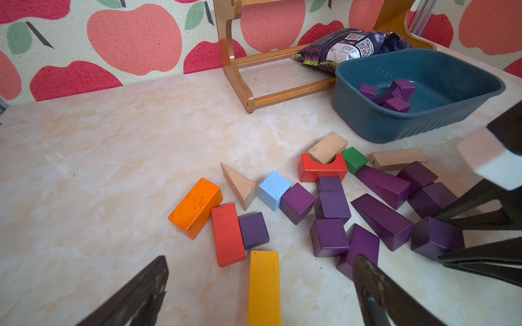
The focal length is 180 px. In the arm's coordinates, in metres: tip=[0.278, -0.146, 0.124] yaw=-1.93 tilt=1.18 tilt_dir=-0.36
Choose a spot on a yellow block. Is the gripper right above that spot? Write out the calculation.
Yellow block: at (264, 287)
Spot straight below the gripper: (259, 291)
Offset right in the picture ≈ 0.005 m
Offset up in the picture ≈ 0.002 m
Picture right, in the arm's axes = (cos(yaw), sin(yaw)) = (cos(-1.93), sin(-1.93)) = (-0.352, -0.936)
Picture up, in the arm's axes = (-sin(yaw), cos(yaw)) = (0.936, -0.352)
Move = offset right × picture right + offset up × picture up = 0.005 × (-0.352, -0.936) + 0.002 × (0.936, -0.352) = (0.000, -0.005) m
Goal = tip + move = (0.278, -0.146) + (0.000, -0.005) = (0.278, -0.151) m
Length of the move = √(0.000² + (-0.005)²) = 0.005 m
Lined up (within 0.02 m)? 0.005 < 0.02, so yes
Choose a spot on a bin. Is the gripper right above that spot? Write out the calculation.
Bin: at (395, 124)
Spot straight below the gripper: (259, 291)
Offset right in the picture ≈ 0.196 m
Offset up in the picture ≈ 0.180 m
Picture right, in the arm's axes = (cos(yaw), sin(yaw)) = (cos(-1.93), sin(-1.93)) = (-0.352, -0.936)
Picture up, in the arm's axes = (-sin(yaw), cos(yaw)) = (0.936, -0.352)
Move = offset right × picture right + offset up × picture up = 0.196 × (-0.352, -0.936) + 0.180 × (0.936, -0.352) = (0.099, -0.247) m
Goal = tip + move = (0.278, -0.146) + (0.099, -0.247) = (0.377, -0.393) m
Length of the move = √(0.099² + (-0.247)²) = 0.266 m
Lined up (within 0.02 m)? 0.266 ≥ 0.02, so no
